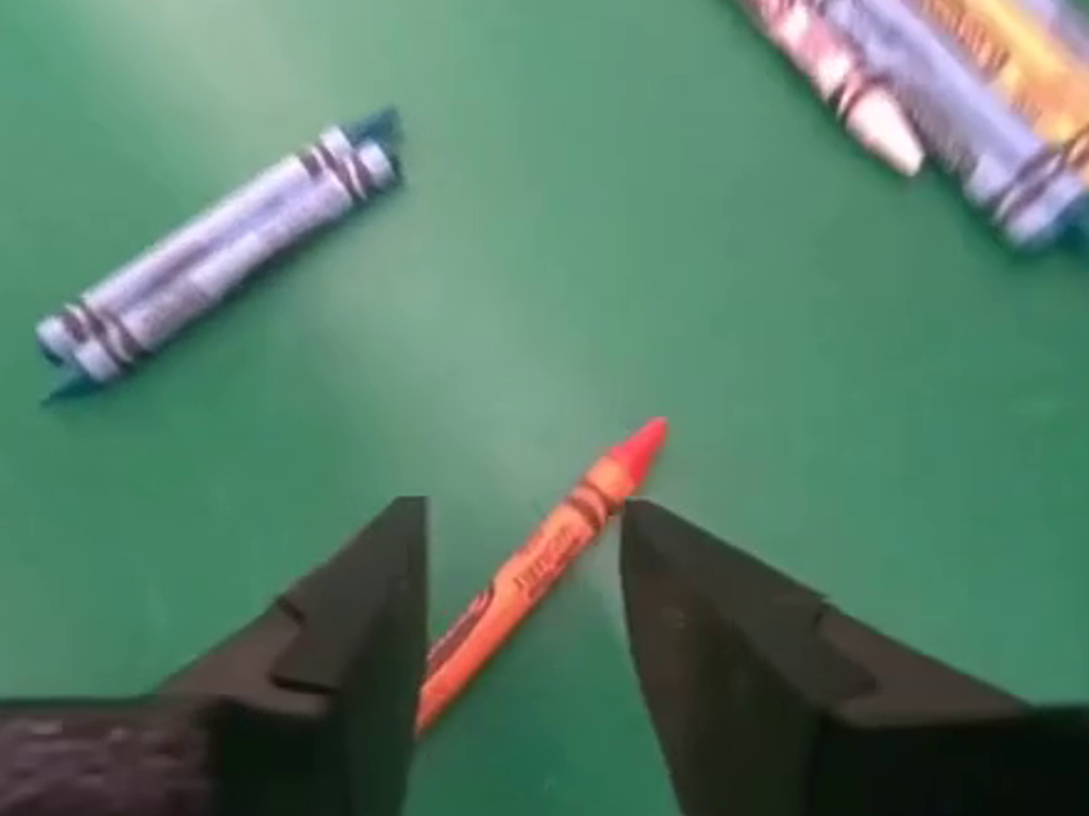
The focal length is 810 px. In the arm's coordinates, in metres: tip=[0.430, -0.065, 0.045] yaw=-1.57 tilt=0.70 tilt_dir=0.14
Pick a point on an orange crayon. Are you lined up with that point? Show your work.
Orange crayon: pixel (537, 571)
Where the gripper would land if it went straight down: (536, 575)
Error right in the picture: about 0.000 m
Error up in the picture: about 0.001 m
Picture right, in the arm's axes = (cos(yaw), sin(yaw)) = (cos(-1.57), sin(-1.57)) = (0.001, -1.000)
Picture up, in the arm's axes = (-sin(yaw), cos(yaw)) = (1.000, 0.001)
Move = error right * picture right + error up * picture up = 0.000 * (0.001, -1.000) + 0.001 * (1.000, 0.001) = (0.001, 0.000) m
New position = tip + move = (0.430, -0.065) + (0.001, 0.000) = (0.431, -0.065) m
Length of the move = sqrt(0.001^2 + 0.000^2) = 0.001 m
Lined up (within 0.02 m)? 0.001 < 0.02, so yes
